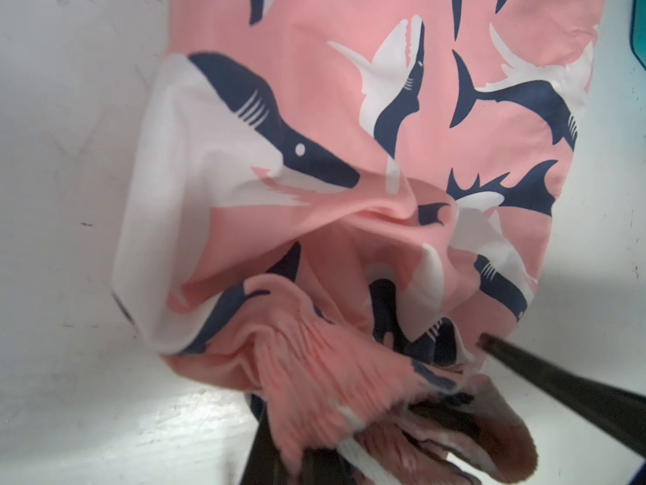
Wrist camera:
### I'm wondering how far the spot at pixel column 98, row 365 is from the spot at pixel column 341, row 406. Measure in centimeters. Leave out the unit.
9.1

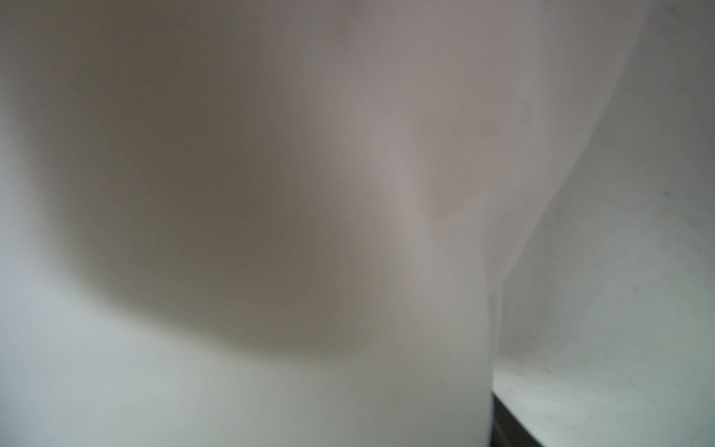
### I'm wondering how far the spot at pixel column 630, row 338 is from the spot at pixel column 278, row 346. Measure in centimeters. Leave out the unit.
13.3

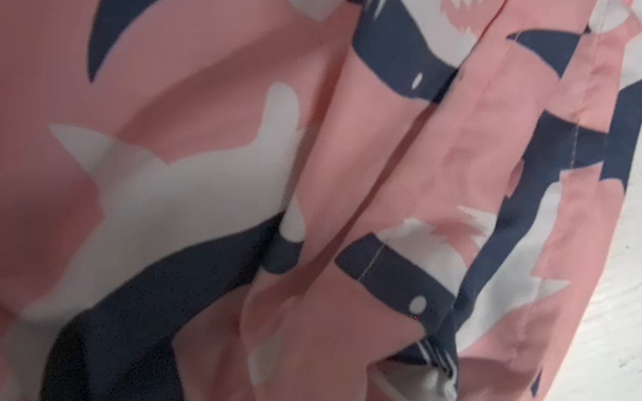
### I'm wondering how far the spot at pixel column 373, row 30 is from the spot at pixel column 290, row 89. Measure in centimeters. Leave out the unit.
2.6

